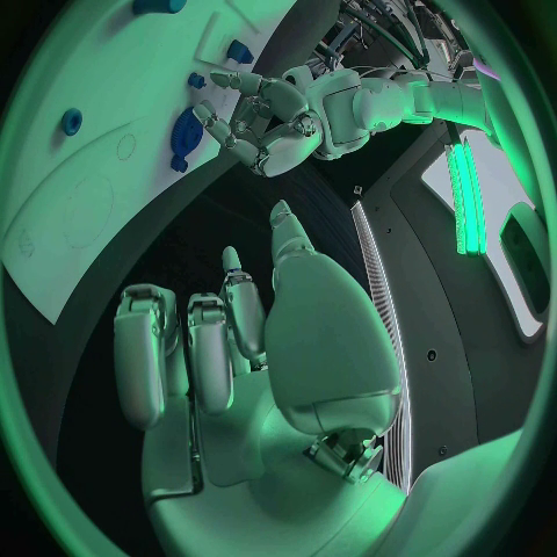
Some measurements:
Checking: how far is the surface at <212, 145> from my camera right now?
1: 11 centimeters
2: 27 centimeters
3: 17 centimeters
2: 27 centimeters
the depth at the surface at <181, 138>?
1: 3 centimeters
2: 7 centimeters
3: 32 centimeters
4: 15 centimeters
4: 15 centimeters
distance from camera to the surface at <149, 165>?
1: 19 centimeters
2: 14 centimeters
2: 14 centimeters
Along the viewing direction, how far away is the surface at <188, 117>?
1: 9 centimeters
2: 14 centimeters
2: 14 centimeters
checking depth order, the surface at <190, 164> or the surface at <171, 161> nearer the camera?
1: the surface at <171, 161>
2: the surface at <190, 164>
1: the surface at <171, 161>
